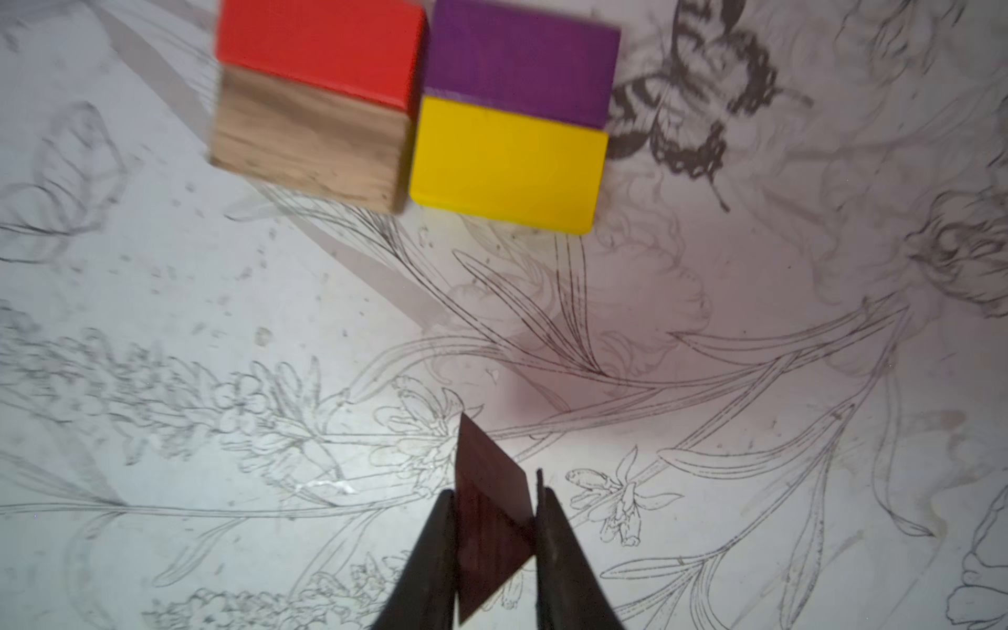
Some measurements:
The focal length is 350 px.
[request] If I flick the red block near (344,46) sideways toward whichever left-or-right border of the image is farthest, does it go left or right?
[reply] Right.
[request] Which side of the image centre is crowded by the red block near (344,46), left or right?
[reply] Left.
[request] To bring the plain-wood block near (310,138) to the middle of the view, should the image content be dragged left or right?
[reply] Right.
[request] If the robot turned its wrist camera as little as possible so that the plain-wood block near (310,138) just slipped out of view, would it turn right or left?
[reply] Right.
